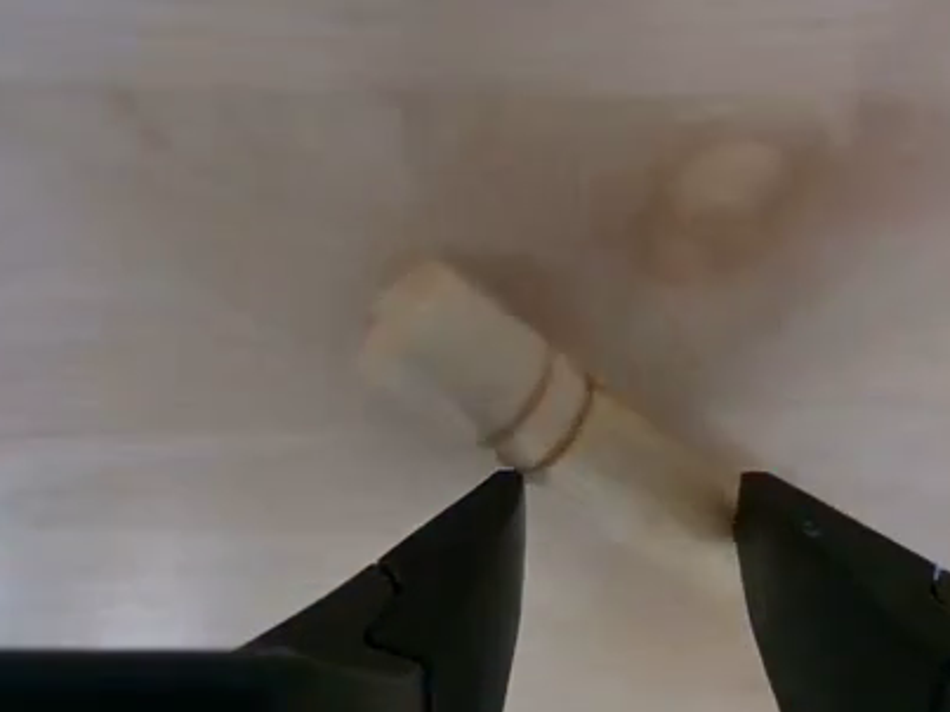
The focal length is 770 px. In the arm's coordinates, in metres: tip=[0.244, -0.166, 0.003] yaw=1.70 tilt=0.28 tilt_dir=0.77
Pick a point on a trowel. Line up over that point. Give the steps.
Trowel: at (517, 399)
Spot straight below the gripper: (614, 462)
Gap right in the image ≈ -0.014 m
Gap up in the image ≈ 0.012 m
Image right, in the arm's axes = (cos(yaw), sin(yaw)) = (cos(1.70), sin(1.70)) = (-0.129, 0.992)
Image up, in the arm's axes = (-sin(yaw), cos(yaw)) = (-0.992, -0.129)
Move = gap right × image right + gap up × image up = -0.014 × (-0.129, 0.992) + 0.012 × (-0.992, -0.129) = (-0.010, -0.015) m
New position = tip + move = (0.244, -0.166) + (-0.010, -0.015) = (0.234, -0.181) m
Length of the move = √((-0.010)² + (-0.015)²) = 0.018 m
Already lined up (within 0.02 m)? 0.018 < 0.02, so yes
